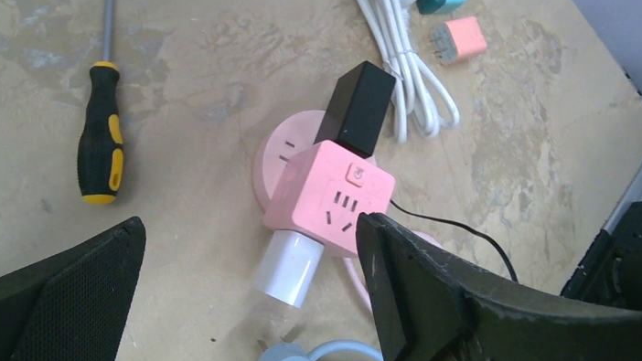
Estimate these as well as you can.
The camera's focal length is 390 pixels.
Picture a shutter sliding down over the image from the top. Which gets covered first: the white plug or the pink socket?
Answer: The pink socket.
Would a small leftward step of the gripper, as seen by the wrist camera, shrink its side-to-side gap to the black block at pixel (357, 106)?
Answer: No.
